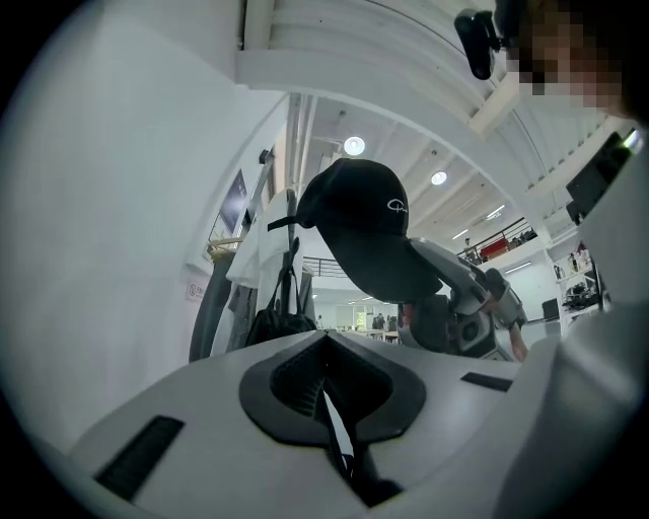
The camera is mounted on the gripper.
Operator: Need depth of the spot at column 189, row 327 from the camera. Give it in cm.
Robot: 64.2
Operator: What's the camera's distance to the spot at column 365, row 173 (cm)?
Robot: 19.7
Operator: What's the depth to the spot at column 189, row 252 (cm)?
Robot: 65.7
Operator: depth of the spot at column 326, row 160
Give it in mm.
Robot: 3954
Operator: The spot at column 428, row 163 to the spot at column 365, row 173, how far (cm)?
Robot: 587.8
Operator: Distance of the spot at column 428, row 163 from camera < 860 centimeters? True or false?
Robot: true
